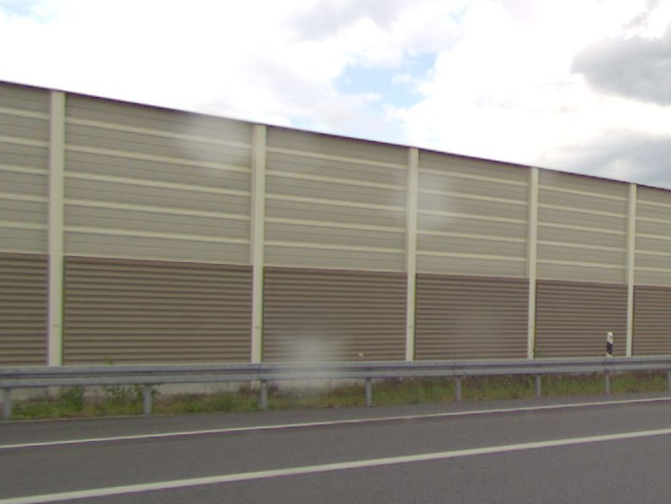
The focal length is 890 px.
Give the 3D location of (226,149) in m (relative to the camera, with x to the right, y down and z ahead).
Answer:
(-2.20, -2.08, 20.14)

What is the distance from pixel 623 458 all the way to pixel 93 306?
12.1 metres

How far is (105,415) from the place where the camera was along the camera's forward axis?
49.6ft

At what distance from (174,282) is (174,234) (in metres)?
0.96

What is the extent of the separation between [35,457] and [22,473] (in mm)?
848

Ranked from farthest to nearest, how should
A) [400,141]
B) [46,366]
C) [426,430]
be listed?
[400,141] → [46,366] → [426,430]

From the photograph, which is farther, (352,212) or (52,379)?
(352,212)

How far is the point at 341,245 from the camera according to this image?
21.4 meters

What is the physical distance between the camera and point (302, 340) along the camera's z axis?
813 inches

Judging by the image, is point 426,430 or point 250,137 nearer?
point 426,430

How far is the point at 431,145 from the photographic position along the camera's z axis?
22522mm

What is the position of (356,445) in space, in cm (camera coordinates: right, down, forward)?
(26, 224, 1080)

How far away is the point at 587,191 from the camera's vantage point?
83.0 feet

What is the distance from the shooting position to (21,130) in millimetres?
18292

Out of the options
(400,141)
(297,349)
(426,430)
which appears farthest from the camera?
(400,141)

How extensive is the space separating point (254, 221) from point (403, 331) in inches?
176

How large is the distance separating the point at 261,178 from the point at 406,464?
39.4 ft

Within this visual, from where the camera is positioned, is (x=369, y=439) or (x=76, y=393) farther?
(x=76, y=393)

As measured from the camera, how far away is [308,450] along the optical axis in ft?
33.9

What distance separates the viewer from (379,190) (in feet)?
71.9

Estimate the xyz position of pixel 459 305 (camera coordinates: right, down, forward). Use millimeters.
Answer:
(3183, 1280, 22718)

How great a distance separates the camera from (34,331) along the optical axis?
59.1 ft

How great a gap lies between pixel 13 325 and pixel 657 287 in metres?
17.9
